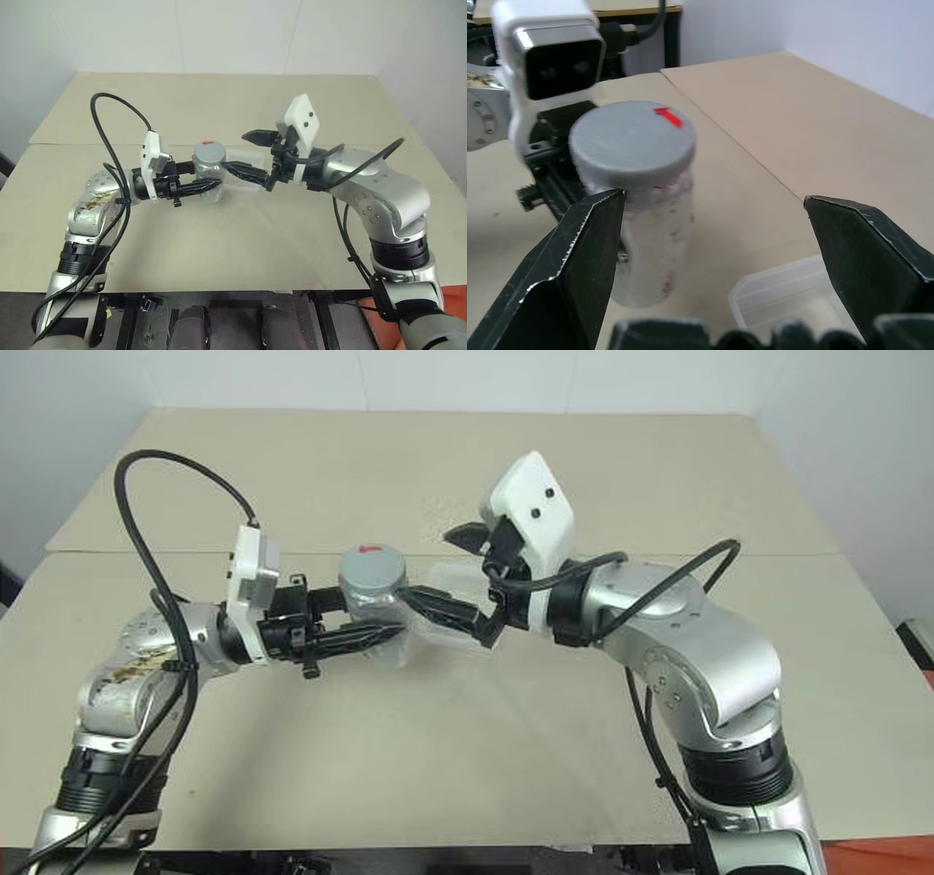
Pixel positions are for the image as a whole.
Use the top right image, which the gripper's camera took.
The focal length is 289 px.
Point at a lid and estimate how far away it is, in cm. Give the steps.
Position in the image: (631, 142)
Edges: (569, 149), (694, 141)
Apparent span = √((694 - 569)² + (149 - 141)²) = 125 px
Physical span ≈ 4.8 cm
Distance from the camera = focal length × physical span / apparent span = 289 × 4.8 / 125 = 11.1 cm
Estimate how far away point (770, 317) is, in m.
0.247
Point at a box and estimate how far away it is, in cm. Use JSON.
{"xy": [788, 299], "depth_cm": 26.1}
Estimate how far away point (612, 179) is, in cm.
10.4
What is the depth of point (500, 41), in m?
0.136
